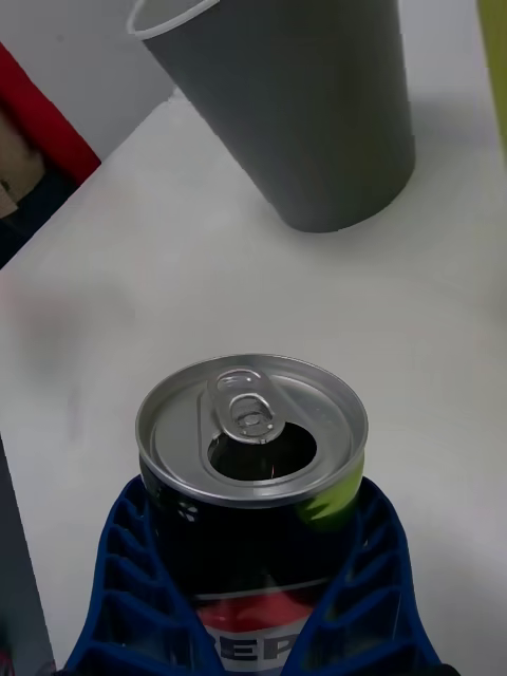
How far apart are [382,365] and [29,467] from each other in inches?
15.86

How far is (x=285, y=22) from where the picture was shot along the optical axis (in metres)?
0.258

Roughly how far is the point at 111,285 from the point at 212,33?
39.1 cm

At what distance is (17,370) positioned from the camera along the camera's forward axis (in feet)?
1.960

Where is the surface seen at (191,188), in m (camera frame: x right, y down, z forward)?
(-0.085, -0.225, 0.612)

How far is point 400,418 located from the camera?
0.296m

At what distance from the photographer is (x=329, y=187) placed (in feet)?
1.238

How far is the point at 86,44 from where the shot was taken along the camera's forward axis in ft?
3.986

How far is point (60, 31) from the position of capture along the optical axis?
116.8 centimetres

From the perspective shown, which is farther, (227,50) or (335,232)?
(335,232)

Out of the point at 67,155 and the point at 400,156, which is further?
the point at 67,155

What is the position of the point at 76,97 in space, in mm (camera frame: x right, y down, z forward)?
(-518, -732, 1232)

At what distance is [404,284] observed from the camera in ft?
1.157

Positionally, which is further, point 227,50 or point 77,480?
point 77,480

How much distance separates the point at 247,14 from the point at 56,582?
464 millimetres

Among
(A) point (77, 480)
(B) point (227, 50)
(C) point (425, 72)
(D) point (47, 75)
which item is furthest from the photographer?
(D) point (47, 75)

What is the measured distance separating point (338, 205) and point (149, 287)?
10.45 inches

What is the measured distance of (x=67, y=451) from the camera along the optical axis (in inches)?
17.89

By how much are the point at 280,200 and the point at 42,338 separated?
415 millimetres

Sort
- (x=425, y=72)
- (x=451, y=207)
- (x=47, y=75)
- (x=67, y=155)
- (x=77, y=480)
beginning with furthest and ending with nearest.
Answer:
(x=47, y=75), (x=67, y=155), (x=425, y=72), (x=77, y=480), (x=451, y=207)

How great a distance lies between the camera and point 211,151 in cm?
63.6

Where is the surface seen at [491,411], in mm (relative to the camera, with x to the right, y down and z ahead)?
(158, 46, 269)

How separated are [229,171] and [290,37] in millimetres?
323
